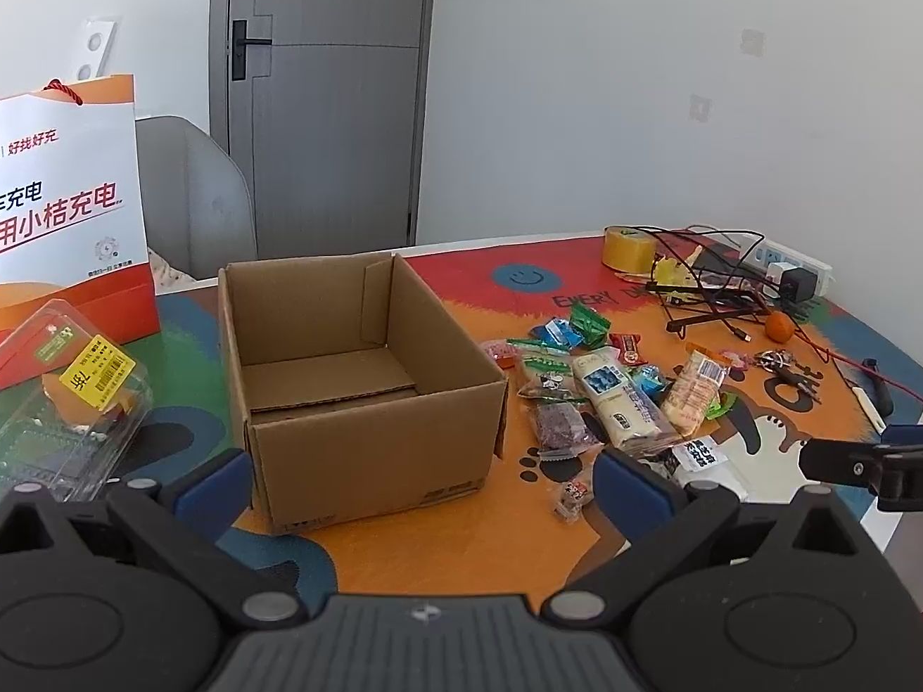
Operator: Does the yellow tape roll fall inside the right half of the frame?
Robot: yes
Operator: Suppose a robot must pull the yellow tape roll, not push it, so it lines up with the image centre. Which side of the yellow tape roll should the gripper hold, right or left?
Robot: left
